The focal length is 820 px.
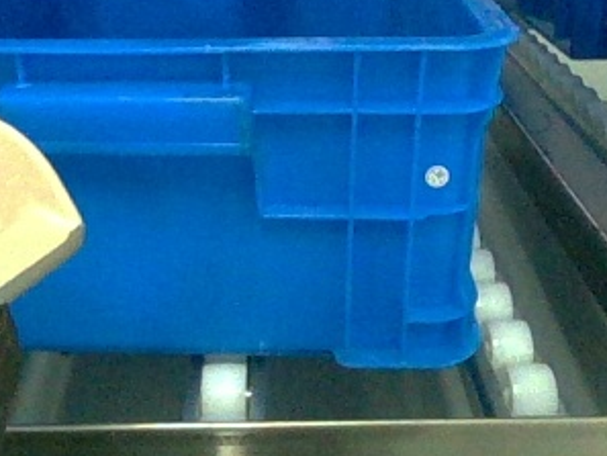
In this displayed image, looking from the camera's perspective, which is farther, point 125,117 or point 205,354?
point 205,354

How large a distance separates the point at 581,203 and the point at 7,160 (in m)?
0.39

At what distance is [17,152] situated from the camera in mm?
236

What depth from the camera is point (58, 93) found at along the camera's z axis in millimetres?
317

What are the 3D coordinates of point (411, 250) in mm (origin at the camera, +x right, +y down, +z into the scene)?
(47, 9, 361)

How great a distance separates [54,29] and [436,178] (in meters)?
0.46

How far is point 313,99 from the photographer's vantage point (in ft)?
1.07

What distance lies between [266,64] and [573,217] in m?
0.29

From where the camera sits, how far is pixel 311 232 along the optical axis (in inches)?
14.36

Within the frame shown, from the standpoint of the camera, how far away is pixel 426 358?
0.39 meters

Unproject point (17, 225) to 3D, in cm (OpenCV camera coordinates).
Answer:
(-8.0, -0.1, 22.8)

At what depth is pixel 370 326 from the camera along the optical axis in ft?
1.27

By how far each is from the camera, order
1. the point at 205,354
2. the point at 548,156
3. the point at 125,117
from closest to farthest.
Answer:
the point at 125,117 → the point at 205,354 → the point at 548,156

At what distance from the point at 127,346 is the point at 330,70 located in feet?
0.58

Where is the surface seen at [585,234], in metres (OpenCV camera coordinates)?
(0.172, 0.003, 0.509)

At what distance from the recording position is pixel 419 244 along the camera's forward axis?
0.36 m

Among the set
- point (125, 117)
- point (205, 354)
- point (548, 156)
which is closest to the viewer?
point (125, 117)

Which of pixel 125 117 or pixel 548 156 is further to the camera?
pixel 548 156

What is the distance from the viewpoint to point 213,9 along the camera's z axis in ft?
2.46

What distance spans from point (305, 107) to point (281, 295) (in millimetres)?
101

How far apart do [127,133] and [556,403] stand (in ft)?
0.78

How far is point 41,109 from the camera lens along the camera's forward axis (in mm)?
315
